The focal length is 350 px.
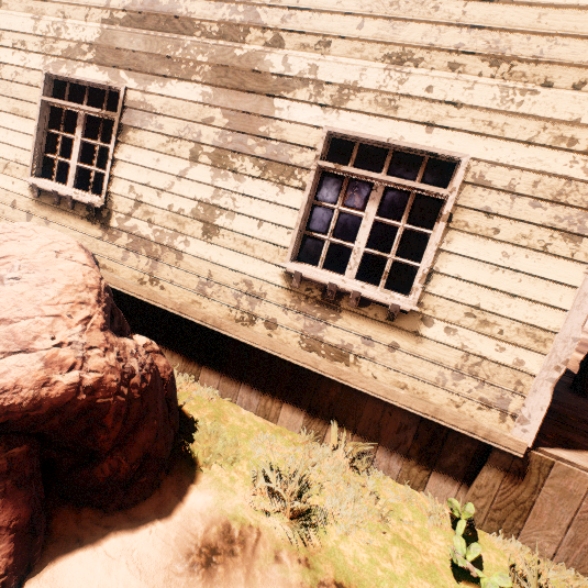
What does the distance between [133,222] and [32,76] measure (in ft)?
8.49

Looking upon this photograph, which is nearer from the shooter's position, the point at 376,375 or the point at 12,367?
the point at 12,367

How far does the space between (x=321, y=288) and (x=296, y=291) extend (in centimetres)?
29

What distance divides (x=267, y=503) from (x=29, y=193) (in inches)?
202

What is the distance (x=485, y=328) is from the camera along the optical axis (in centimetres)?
337

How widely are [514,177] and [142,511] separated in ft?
13.6

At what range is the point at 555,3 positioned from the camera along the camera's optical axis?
2.91m

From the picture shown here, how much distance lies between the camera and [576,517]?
3.35 m

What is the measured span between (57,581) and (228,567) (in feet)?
3.42

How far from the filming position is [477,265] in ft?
10.9

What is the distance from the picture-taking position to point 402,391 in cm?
362

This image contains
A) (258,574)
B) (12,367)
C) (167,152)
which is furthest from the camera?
(167,152)

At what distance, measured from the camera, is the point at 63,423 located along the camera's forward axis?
2.18 meters

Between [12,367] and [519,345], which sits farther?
[519,345]

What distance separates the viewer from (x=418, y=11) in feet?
10.5

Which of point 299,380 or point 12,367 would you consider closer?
point 12,367

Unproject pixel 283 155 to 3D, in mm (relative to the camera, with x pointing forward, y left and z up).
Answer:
(3729, 123, 1492)

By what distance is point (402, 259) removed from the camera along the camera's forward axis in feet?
11.7

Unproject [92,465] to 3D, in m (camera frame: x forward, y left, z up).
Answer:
(2.49, 1.44, -1.22)

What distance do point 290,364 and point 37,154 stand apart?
455cm

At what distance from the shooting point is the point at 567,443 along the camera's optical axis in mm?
3701

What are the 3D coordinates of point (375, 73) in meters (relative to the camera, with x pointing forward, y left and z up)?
(3.36, -0.78, 2.14)

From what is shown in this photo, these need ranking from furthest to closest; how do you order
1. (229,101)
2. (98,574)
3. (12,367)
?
(229,101)
(98,574)
(12,367)
